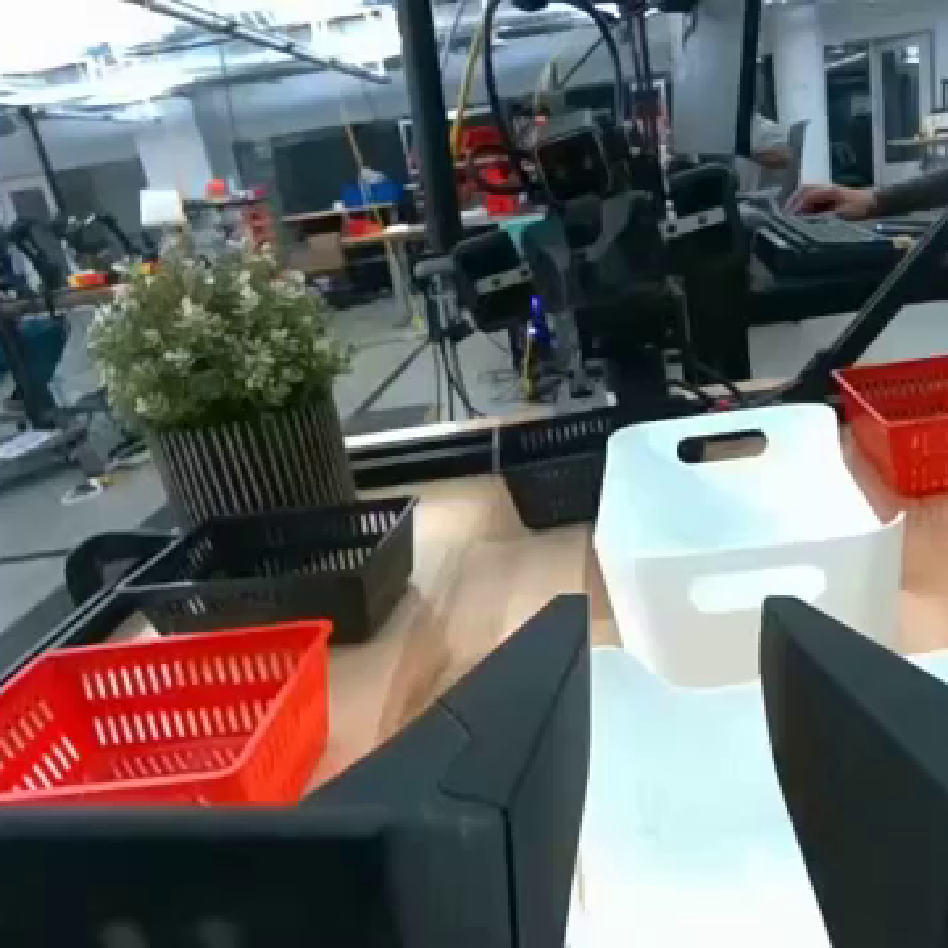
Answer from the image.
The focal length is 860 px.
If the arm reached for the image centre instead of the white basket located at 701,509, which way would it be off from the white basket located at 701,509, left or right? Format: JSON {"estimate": "left"}
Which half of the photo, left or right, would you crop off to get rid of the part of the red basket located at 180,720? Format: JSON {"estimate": "left"}
